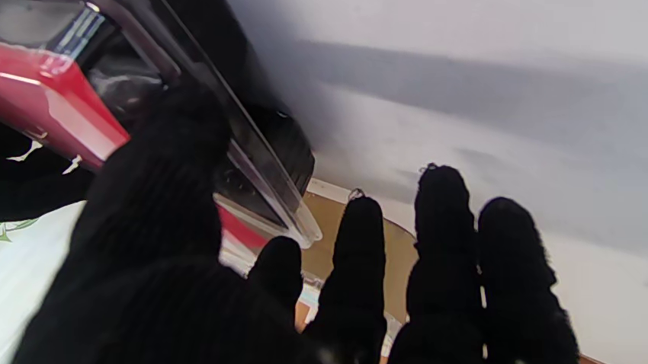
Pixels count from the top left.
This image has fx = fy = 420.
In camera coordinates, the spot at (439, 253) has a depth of 0.107 m.
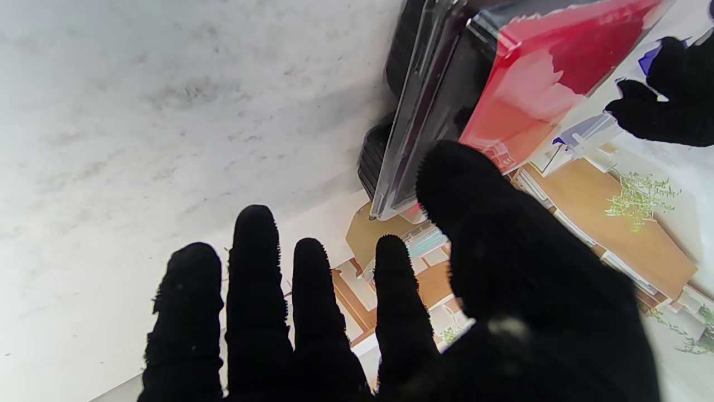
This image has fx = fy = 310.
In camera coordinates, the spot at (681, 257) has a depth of 0.659 m.
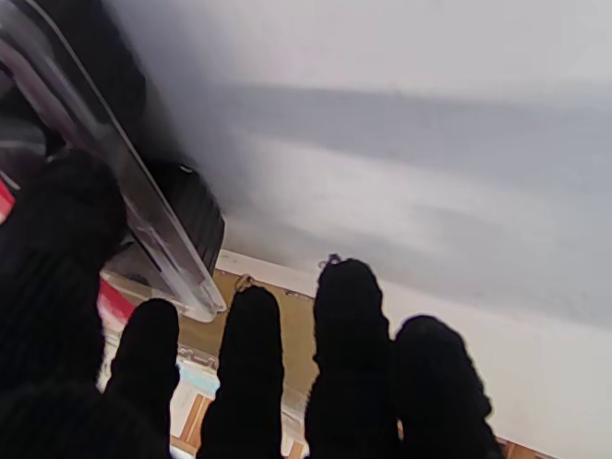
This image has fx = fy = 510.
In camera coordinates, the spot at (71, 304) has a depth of 0.070 m.
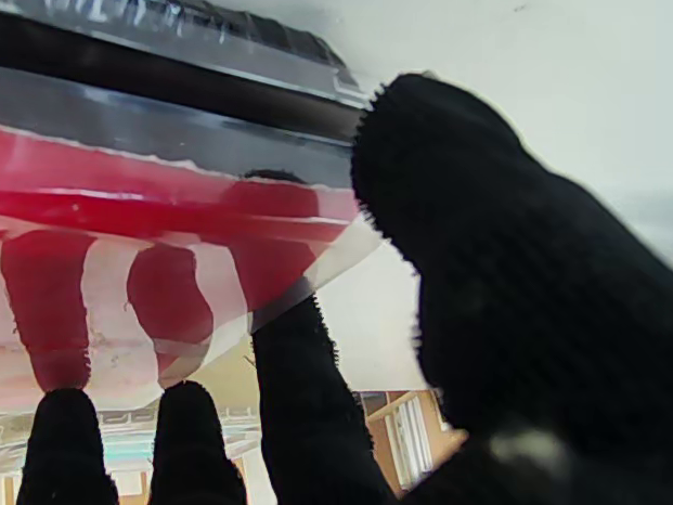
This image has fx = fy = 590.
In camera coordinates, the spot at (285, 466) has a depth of 0.120 m.
